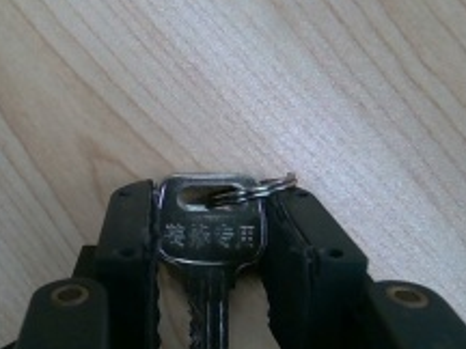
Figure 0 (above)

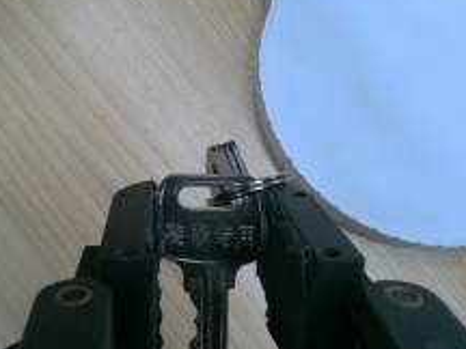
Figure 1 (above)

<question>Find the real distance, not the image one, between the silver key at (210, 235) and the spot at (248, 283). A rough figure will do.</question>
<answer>148 millimeters</answer>
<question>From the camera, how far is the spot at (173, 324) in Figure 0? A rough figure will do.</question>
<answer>94 millimeters</answer>
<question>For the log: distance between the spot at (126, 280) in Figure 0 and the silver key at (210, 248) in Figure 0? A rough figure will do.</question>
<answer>17 millimeters</answer>
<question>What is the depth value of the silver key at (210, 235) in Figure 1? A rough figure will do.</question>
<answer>82 millimeters</answer>
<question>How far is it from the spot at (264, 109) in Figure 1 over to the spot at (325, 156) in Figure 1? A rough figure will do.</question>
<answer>36 millimeters</answer>
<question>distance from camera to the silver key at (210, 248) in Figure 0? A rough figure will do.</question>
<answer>82 millimeters</answer>
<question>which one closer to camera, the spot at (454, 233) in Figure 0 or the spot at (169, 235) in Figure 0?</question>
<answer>the spot at (169, 235) in Figure 0</answer>
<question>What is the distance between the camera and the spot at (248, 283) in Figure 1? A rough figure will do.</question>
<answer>224 millimeters</answer>
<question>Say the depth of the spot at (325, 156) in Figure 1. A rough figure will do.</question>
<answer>228 millimeters</answer>
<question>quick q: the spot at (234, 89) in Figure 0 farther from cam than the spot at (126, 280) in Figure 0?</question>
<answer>yes</answer>
